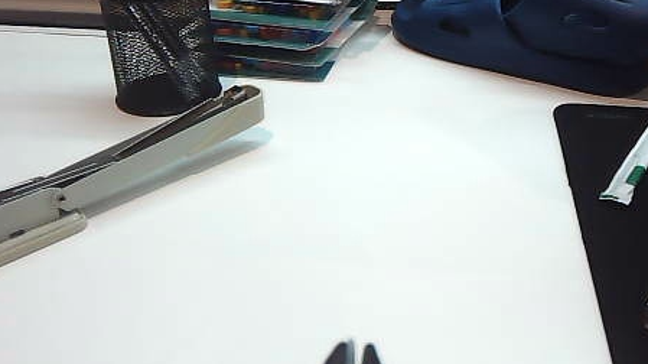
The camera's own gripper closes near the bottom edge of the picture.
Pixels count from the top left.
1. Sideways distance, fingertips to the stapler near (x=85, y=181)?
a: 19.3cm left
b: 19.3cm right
a
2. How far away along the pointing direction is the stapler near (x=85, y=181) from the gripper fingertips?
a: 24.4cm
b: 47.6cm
a
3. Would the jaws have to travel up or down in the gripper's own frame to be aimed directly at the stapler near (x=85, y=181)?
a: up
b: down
b
